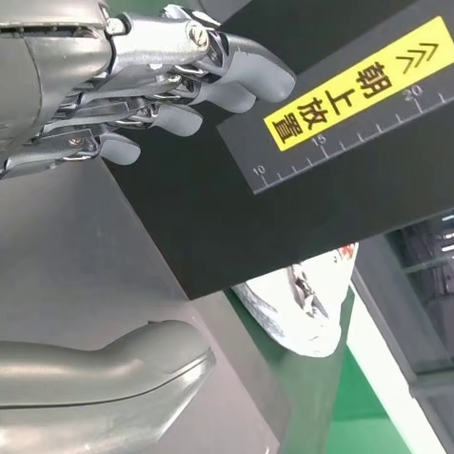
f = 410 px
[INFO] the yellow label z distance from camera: 19.8 cm
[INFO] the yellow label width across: 2.3 cm
